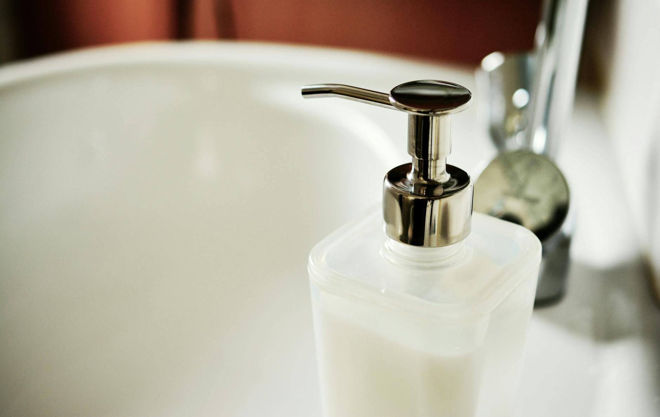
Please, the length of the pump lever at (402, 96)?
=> Approximately 6.0 cm
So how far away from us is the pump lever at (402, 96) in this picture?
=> Approximately 30.0 cm
